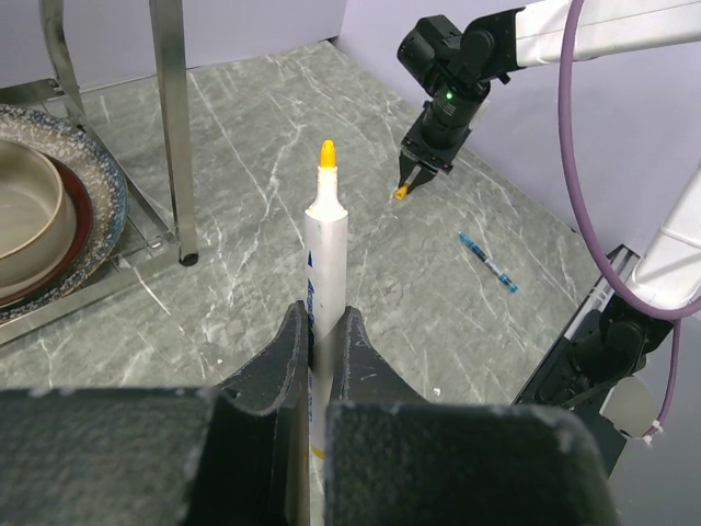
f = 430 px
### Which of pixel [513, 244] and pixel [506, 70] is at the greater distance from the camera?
Pixel [513, 244] is further away.

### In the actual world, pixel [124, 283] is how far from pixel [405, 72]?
Just about 68.2 cm.

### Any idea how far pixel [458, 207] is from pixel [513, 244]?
Looks like 10.4 cm.

